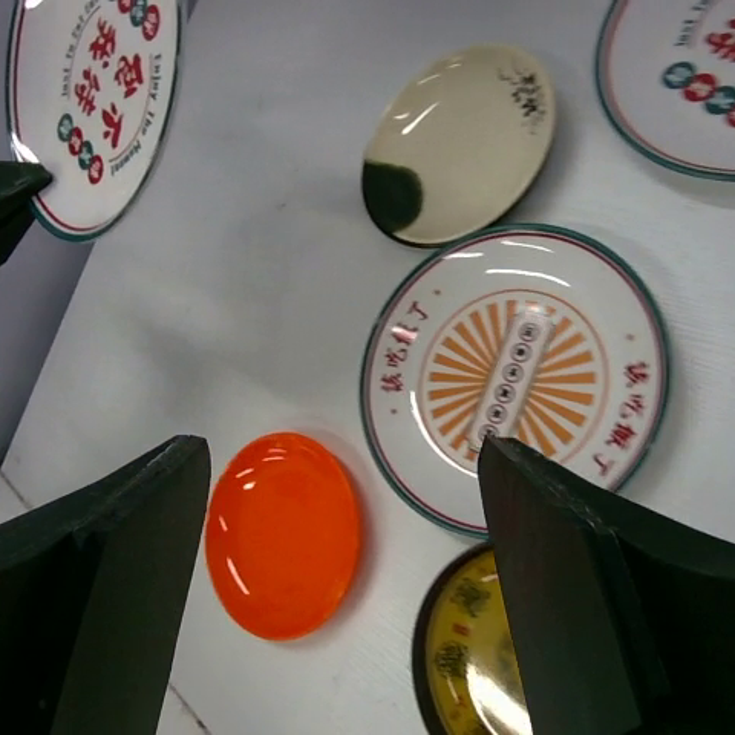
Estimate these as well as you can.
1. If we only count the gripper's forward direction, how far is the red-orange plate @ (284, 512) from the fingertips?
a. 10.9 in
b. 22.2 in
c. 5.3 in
c.
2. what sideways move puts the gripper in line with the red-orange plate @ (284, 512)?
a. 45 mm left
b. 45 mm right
a.
